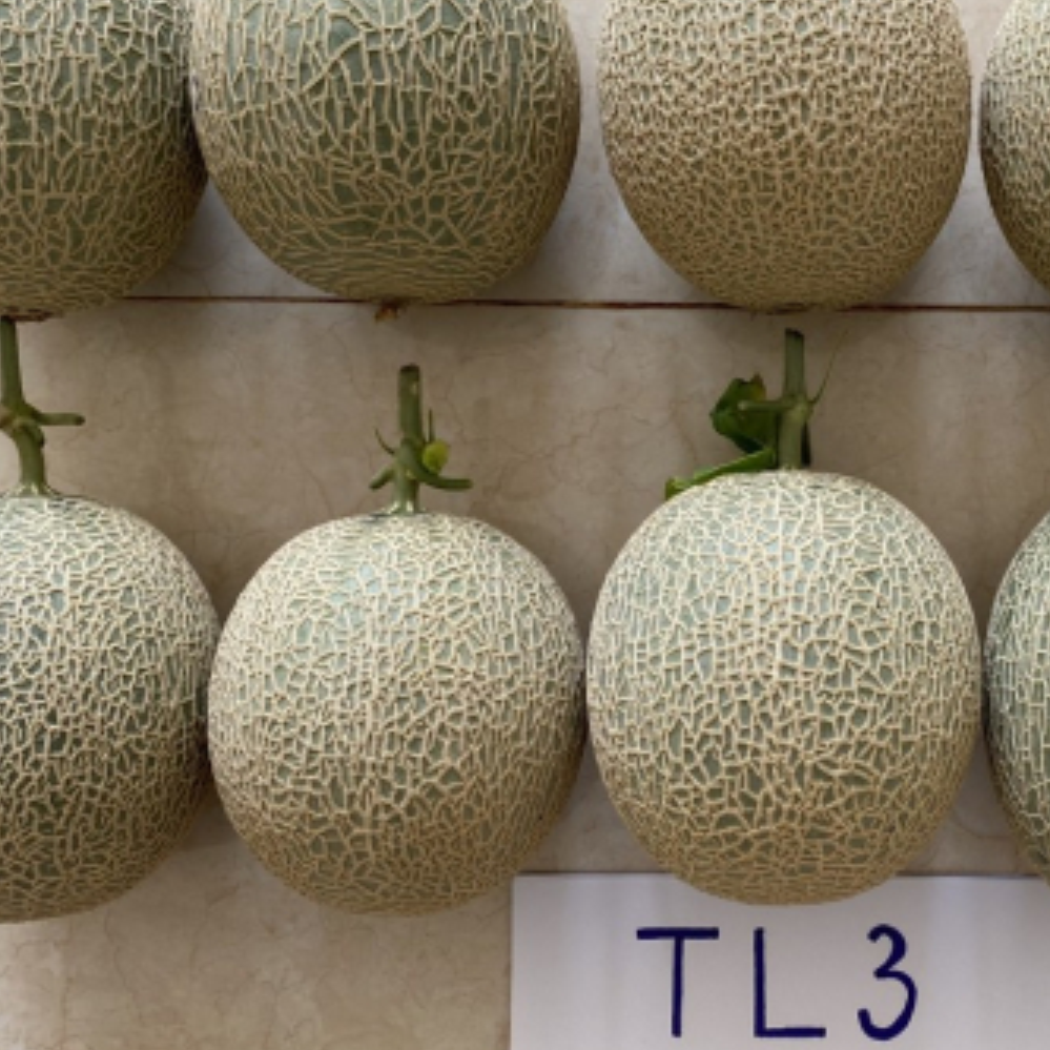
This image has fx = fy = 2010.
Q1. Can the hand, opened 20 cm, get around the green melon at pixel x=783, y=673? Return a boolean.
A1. true

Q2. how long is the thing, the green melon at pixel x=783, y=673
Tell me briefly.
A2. The overall length of the green melon at pixel x=783, y=673 works out to 19.1 cm.

